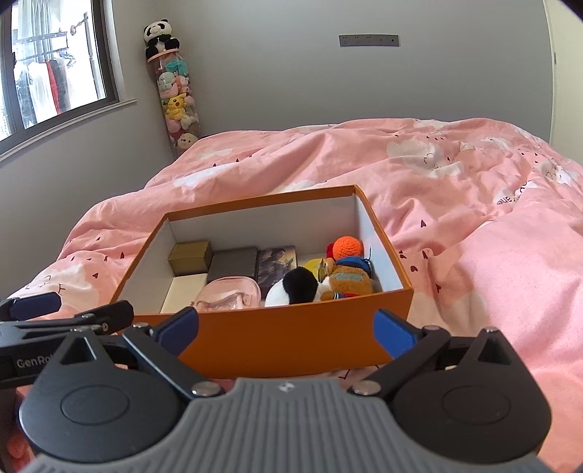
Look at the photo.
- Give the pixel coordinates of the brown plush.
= (348,278)
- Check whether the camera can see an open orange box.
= Yes
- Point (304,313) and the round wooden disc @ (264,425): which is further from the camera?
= Not in this picture
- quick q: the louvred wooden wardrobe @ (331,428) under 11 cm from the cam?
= Not in view
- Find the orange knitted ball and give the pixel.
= (348,247)
